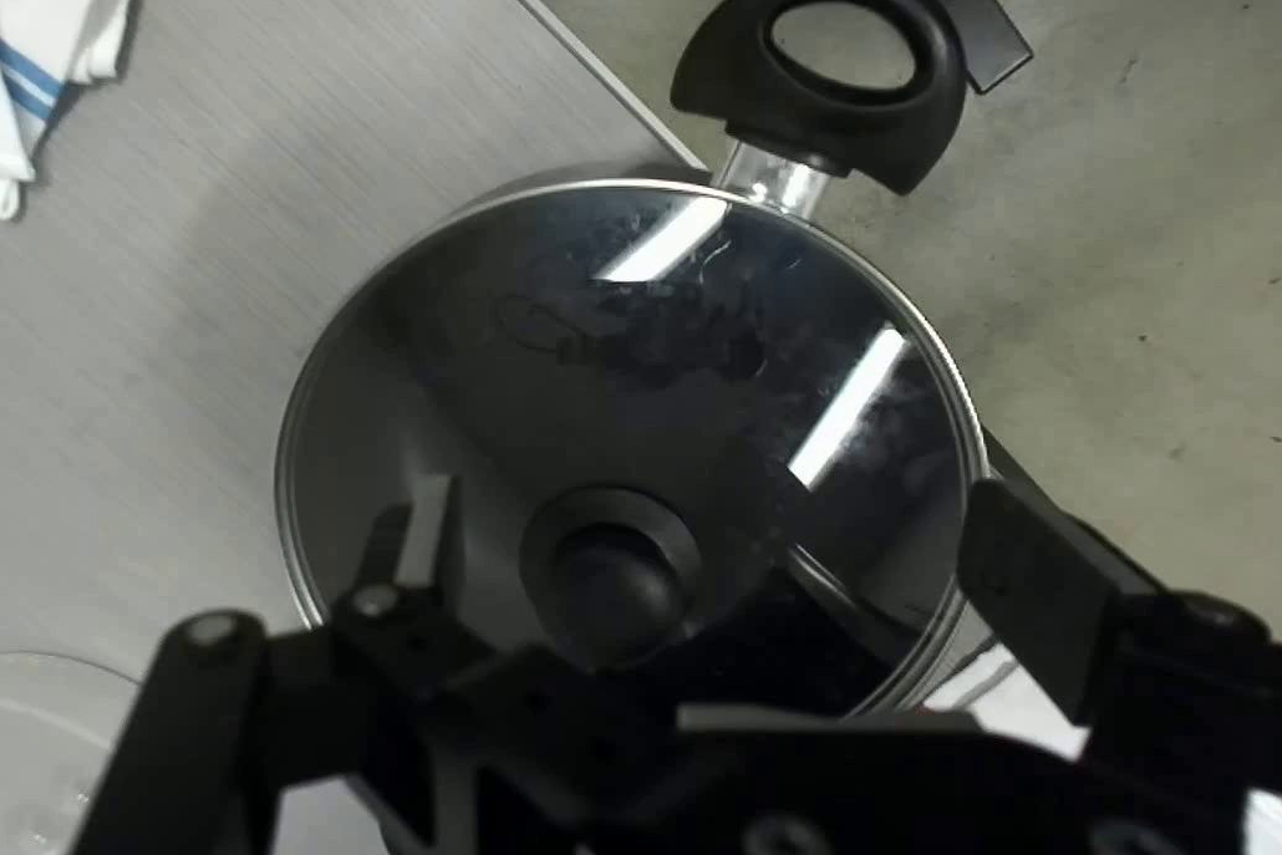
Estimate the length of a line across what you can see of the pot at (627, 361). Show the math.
Physical size ~ 18.9 cm
Edge pixels: (355, 293), (944, 348)
Apparent size = sqrt((944 - 355)**2 + (348 - 293)**2) = 592 px
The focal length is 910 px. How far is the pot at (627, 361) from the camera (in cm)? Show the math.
Distance from the camera = focal length * physical size / apparent size = 910 * 18.9 / 592 = 29.1 cm
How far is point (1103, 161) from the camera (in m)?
1.209
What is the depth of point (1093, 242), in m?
1.248
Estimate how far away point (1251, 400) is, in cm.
130.0
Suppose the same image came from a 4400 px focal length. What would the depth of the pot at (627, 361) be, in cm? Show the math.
Distance from the camera = focal length * physical size / apparent size = 4400 * 18.9 / 592 = 140.5 cm
